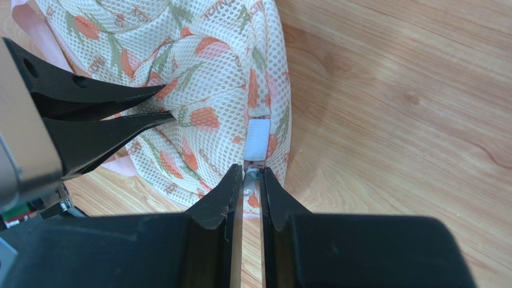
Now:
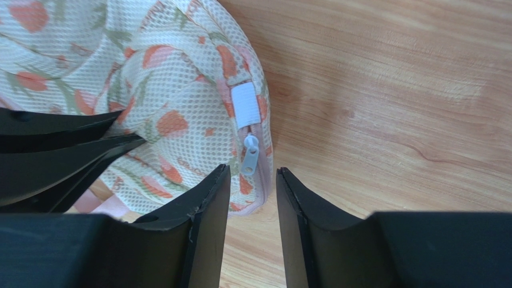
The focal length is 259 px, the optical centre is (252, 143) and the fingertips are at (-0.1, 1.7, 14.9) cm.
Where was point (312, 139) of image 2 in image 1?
[364, 123]
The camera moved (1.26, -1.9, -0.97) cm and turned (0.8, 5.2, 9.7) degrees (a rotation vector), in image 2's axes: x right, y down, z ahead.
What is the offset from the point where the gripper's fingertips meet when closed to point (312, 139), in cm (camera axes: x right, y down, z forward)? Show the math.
Match in image 1: (364, 123)
Lens distortion: small
With the camera's turn undone = (364, 123) rotated by (-0.8, -5.2, -9.7) degrees = (333, 111)
Disparity in y = 111 - 139 = -28 px
Pixels from centre = 111 - 143 = -32 px
Depth = (focal length × move down - pixels from centre × move ahead) / disparity = (259 × (-1.9) - (-32) × (-0.97)) / (-28) = (-492.1 - 31.04) / (-28) = -523.14 / (-28) = 18.7 cm
Right of the camera = (x - centre x) × depth / focal length = (312 - 252) × 18.7 / 259 = 4.3 cm
Down from the camera = (y - centre y) × depth / focal length = (139 - 143) × 18.7 / 259 = -0.3 cm
From the fingertips = (right, down, depth) - fingertips = (4.3, -0.3, 18.7) - (-0.1, 1.7, 14.9) = (4.4, -2.0, 3.8) cm
Between the fingers? no
